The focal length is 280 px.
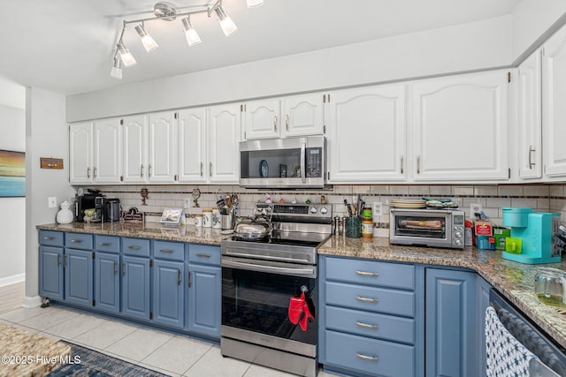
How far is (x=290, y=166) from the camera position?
92.7 inches

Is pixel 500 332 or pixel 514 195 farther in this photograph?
pixel 514 195

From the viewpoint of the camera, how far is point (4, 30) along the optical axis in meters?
2.04

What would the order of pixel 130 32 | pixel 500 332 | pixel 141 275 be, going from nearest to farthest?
pixel 500 332, pixel 130 32, pixel 141 275

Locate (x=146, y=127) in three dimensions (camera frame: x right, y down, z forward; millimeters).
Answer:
(-1480, -661, 3031)

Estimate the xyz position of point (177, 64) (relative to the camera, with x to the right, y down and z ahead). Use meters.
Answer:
(-0.98, -1.14, 2.59)

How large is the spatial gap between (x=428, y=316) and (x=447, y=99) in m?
1.49

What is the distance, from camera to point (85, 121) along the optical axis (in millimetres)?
3385

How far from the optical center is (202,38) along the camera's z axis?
2.13 m

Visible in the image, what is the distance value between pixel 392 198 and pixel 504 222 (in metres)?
0.85

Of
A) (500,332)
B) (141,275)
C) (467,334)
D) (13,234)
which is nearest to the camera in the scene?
(500,332)

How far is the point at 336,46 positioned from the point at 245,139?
1097 millimetres

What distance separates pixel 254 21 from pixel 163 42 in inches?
30.9

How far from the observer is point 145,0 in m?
1.68

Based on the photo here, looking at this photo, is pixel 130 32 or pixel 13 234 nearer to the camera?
pixel 130 32

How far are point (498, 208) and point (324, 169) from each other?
1.38 meters

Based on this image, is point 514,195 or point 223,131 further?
point 223,131

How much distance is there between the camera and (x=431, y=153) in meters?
2.05

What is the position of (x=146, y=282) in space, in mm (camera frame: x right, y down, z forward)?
(-1264, 876, 2590)

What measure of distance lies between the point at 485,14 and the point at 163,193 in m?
3.39

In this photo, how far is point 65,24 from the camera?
1.96 m

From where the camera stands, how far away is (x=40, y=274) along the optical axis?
3172 millimetres

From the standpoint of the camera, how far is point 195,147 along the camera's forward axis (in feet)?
9.21
